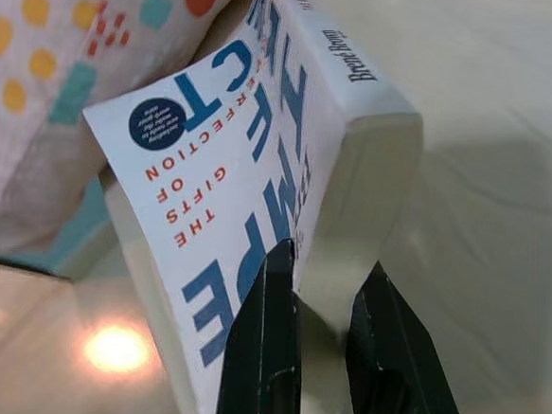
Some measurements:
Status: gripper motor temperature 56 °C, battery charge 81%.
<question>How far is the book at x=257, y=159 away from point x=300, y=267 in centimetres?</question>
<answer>8.3</answer>
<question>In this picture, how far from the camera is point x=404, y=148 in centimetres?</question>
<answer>6.0</answer>
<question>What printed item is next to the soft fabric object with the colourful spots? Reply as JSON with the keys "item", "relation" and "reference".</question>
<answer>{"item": "book", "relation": "next to", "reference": "spotted fabric object"}</answer>
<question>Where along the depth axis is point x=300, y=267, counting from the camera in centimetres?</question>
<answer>7.2</answer>
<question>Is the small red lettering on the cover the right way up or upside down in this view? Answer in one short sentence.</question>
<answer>The red lettering is upside down.</answer>
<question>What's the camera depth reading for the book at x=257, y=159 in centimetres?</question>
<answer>14.8</answer>
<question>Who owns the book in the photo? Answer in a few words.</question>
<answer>Can't tell from the photo.</answer>
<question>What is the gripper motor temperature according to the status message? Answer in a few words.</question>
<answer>56 °C</answer>
